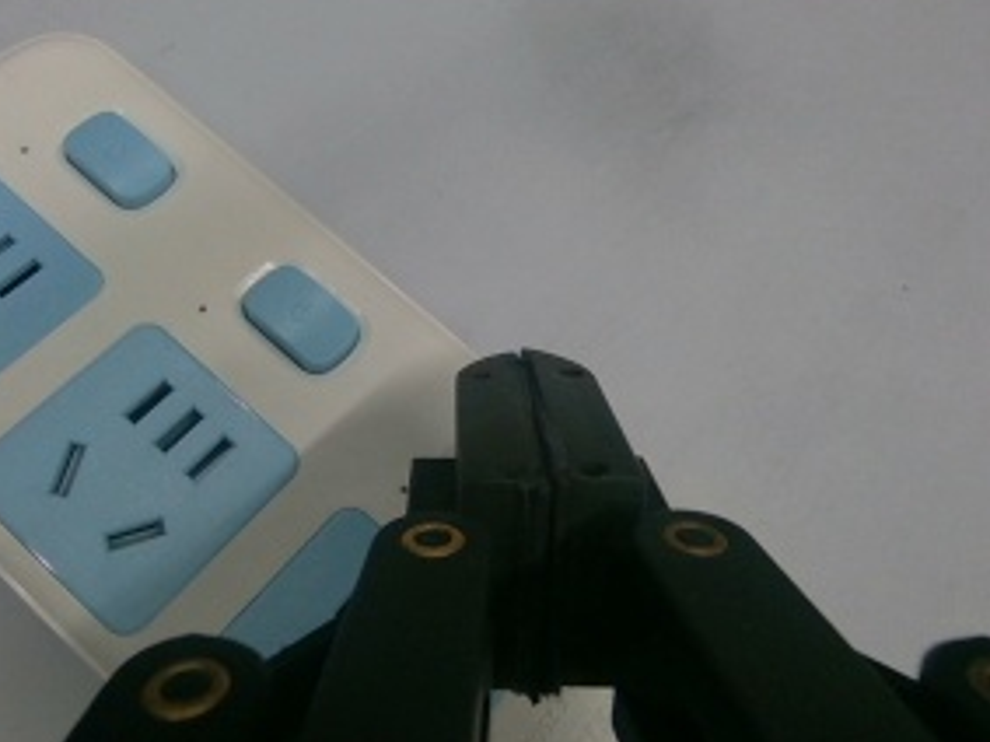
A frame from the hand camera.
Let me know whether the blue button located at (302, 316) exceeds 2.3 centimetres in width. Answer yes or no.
No
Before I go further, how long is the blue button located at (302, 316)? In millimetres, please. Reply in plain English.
At its longest, the blue button located at (302, 316) measures roughly 19 millimetres.
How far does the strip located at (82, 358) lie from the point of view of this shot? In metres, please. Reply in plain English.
The depth of the strip located at (82, 358) is 0.113 metres.
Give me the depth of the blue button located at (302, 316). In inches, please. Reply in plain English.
The z-distance from the camera to the blue button located at (302, 316) is 4.7 inches.
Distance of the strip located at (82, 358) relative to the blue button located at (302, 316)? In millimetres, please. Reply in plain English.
The Euclidean distance from the blue button located at (302, 316) to the strip located at (82, 358) measures 33 millimetres.
